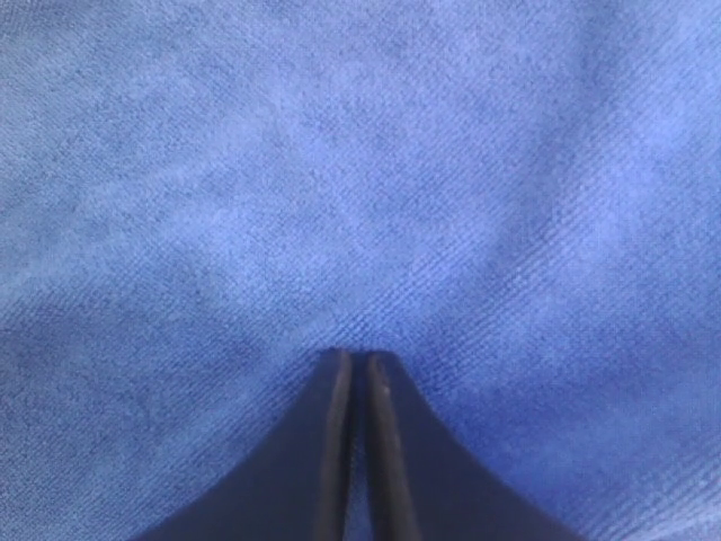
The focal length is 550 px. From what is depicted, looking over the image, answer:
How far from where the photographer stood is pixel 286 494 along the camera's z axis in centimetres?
6.7

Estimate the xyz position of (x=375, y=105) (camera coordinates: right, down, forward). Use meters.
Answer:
(0.003, -0.029, 0.114)

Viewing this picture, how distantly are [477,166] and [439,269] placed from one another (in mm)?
22

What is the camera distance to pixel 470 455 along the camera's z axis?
79 mm

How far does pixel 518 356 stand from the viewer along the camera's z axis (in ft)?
0.346

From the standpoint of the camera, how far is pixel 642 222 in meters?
0.103

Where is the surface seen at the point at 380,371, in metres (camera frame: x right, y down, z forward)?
(0.004, 0.023, 0.104)

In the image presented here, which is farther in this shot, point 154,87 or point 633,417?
point 154,87

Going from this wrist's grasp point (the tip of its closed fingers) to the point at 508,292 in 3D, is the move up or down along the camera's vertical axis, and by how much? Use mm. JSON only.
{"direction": "up", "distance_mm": 23}

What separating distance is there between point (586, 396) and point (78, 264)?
0.110 m

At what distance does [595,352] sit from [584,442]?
0.016 m

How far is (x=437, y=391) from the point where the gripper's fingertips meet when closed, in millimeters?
20

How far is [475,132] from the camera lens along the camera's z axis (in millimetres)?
110

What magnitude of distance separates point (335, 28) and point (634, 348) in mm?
84

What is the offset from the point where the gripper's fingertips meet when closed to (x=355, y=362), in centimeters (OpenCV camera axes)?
(0.0, -0.8, -0.6)

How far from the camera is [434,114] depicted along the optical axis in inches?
4.39

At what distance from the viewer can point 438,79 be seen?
4.34 inches

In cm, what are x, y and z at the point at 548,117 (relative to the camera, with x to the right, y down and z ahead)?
(3.6, -2.5, 10.7)

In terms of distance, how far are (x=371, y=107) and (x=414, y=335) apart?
47mm

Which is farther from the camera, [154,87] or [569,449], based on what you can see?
[154,87]

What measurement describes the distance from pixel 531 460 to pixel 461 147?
0.061 meters

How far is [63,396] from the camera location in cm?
12.3

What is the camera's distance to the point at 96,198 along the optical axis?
0.424 feet

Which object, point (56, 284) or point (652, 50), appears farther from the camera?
point (56, 284)

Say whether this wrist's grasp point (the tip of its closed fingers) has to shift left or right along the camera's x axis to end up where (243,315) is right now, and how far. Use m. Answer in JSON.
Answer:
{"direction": "left", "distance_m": 0.024}
